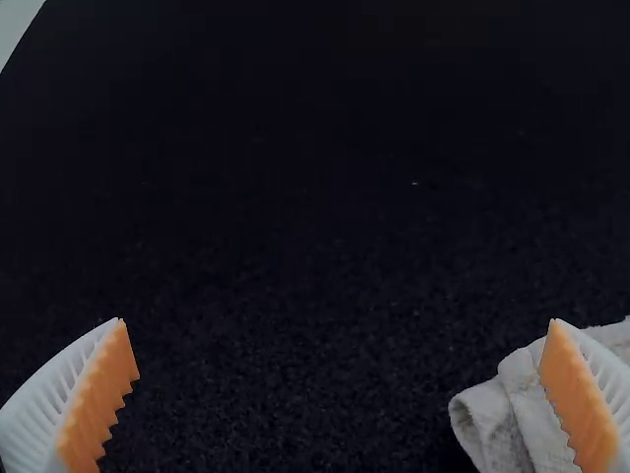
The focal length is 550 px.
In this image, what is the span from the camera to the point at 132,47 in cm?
41.8

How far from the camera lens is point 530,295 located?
0.767 feet

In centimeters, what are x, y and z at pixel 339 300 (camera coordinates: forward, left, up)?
(23.4, 0.2, -2.3)

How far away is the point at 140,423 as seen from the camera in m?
0.19

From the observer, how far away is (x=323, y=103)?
337mm

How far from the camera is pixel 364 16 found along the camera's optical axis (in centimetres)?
43.7

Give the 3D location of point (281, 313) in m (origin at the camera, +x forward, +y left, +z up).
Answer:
(0.230, 0.027, -0.029)

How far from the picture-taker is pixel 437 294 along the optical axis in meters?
0.23

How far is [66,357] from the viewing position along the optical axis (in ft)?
0.32

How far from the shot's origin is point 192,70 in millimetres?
377

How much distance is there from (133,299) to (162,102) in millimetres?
170

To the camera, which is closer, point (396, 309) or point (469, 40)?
point (396, 309)

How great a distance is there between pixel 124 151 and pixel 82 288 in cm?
10.9

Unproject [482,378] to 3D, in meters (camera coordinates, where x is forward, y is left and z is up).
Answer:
(0.206, -0.056, -0.053)

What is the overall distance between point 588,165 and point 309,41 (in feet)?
0.77

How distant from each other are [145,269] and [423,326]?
0.436 ft

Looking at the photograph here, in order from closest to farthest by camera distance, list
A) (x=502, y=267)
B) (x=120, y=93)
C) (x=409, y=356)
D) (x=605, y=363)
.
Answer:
(x=605, y=363)
(x=409, y=356)
(x=502, y=267)
(x=120, y=93)

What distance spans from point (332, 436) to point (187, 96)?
0.26 meters

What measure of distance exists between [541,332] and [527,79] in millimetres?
221

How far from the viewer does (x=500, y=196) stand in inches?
10.90

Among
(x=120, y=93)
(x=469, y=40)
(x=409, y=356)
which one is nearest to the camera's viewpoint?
(x=409, y=356)

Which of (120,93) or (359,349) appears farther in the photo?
(120,93)

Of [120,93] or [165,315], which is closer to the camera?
[165,315]
